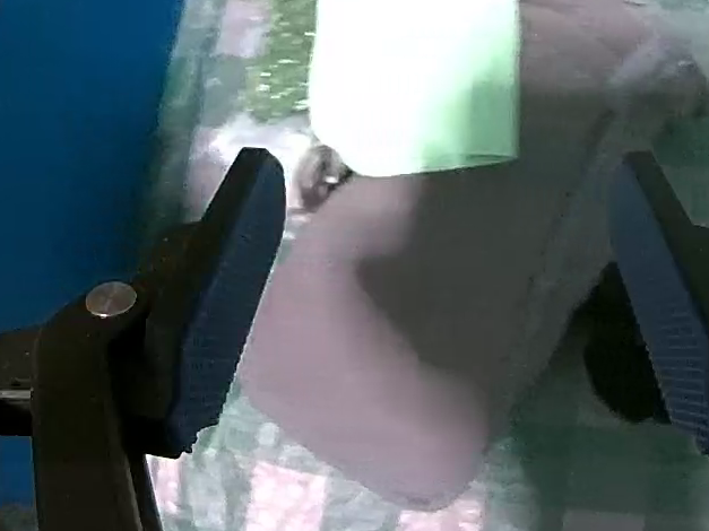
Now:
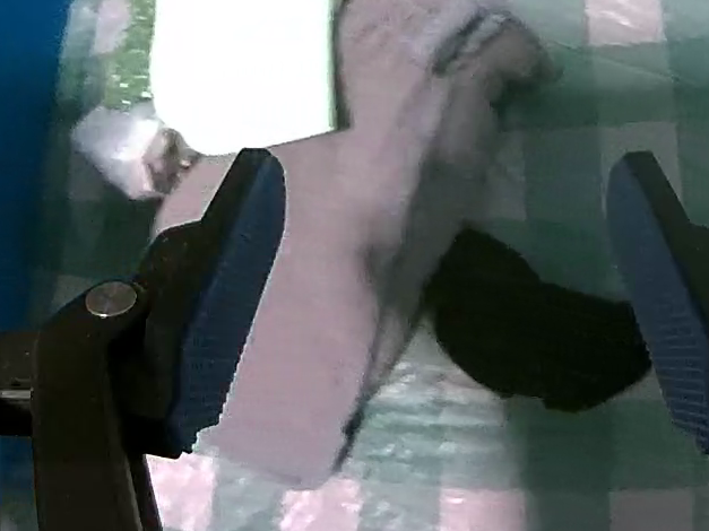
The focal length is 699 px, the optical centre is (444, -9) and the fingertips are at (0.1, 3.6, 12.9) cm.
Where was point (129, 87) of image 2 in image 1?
[281, 98]
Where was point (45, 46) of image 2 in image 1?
[157, 41]
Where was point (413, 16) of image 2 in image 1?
[594, 52]
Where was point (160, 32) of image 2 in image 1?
[320, 42]
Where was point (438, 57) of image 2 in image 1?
[623, 96]
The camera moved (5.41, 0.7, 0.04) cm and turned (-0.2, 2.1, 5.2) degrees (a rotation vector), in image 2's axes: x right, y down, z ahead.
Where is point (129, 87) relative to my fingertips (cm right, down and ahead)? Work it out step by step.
Same point in image 1: (281, 98)
Lens distortion: too large to triangulate
Depth by eye: about 24.2 cm
Right of the camera: about -11.8 cm
Down from the camera: about 3.6 cm
Offset = (right, down, depth) - fingertips = (-11.8, 3.6, 24.2) - (0.1, 3.6, 12.9) = (-11.9, 0.0, 11.3) cm
Between the fingers? no
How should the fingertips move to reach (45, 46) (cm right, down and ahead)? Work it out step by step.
Same point in image 1: (157, 41)
Lens distortion: too large to triangulate
Depth by eye: about 30.5 cm
Right of the camera: about -19.7 cm
Down from the camera: about 2.7 cm
Offset = (right, down, depth) - fingertips = (-19.7, 2.7, 30.5) - (0.1, 3.6, 12.9) = (-19.8, -0.9, 17.6) cm
Between the fingers? no
